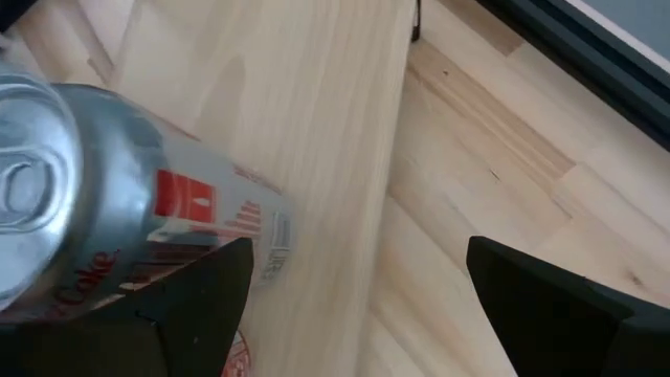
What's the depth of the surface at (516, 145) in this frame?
20.7 cm
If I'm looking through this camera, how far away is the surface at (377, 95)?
18.6 cm
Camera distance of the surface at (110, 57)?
29.4 cm
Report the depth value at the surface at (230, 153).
19.9 cm
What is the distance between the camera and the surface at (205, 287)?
7.4 cm
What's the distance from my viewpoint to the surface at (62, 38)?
31.2 cm
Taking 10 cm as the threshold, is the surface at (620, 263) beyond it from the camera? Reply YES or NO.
YES
